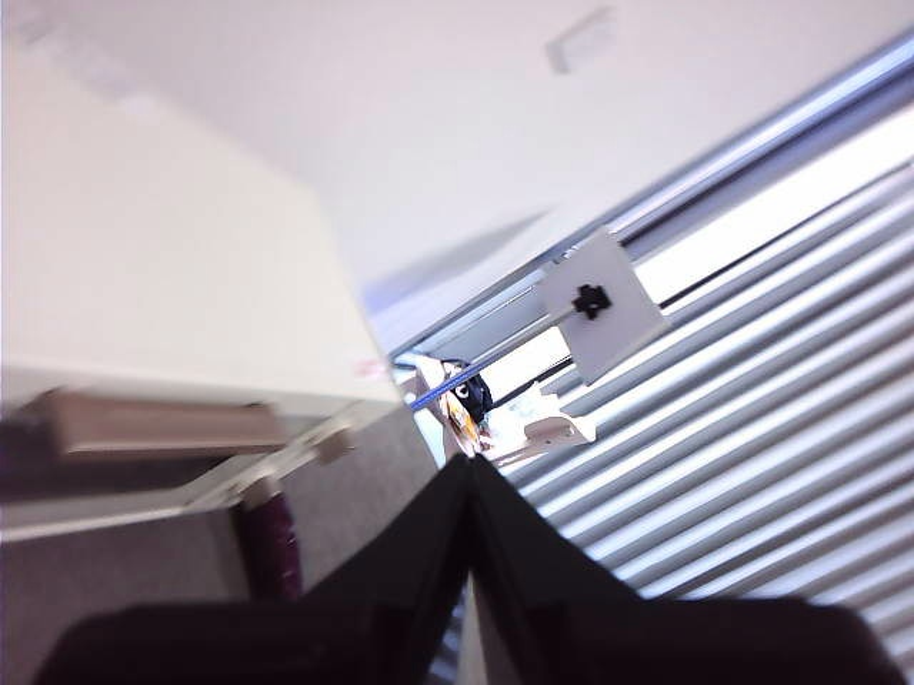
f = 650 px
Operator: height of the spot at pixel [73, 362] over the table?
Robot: It's 0.0 centimetres up.
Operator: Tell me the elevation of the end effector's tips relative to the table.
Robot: The drop is 14.2 centimetres.
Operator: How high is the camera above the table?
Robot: The camera is at 18.7 centimetres.
